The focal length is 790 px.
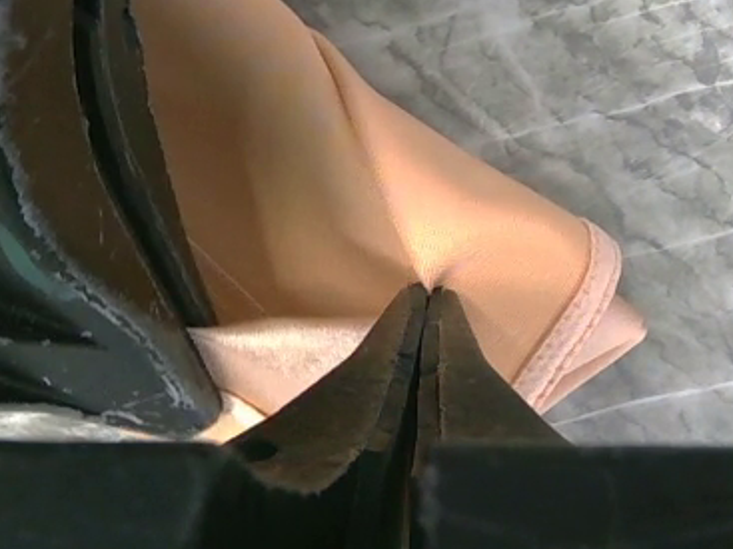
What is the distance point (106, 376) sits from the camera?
13.3cm

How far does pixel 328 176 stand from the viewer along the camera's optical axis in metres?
0.145

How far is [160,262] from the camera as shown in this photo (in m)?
0.122

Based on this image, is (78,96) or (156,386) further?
(156,386)

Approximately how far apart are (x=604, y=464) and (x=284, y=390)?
12.8 cm

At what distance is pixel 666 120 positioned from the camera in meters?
0.163

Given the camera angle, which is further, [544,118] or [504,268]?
[544,118]

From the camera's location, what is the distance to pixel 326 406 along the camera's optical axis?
0.092 meters

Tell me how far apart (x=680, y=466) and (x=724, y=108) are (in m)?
0.150

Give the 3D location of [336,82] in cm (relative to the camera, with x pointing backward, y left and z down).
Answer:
(-14.5, 0.5, -3.6)

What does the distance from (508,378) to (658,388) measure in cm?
6.0

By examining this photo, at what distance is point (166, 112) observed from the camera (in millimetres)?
145

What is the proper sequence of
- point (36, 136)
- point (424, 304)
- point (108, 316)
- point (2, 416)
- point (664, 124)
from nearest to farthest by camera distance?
point (36, 136), point (108, 316), point (424, 304), point (664, 124), point (2, 416)

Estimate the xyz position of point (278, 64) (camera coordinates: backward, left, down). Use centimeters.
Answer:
(-14.2, 1.6, -3.8)

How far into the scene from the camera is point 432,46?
0.538ft

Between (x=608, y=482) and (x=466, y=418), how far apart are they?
0.178 feet

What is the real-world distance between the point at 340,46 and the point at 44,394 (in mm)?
88

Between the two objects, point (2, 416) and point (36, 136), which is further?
point (2, 416)

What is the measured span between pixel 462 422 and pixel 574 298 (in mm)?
67

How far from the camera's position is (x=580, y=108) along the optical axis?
0.165 meters

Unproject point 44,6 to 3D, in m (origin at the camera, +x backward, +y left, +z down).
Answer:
(-0.070, 0.028, -0.023)

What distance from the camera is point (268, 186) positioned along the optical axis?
0.487 ft

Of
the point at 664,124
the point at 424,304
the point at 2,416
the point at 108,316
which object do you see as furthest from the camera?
the point at 2,416
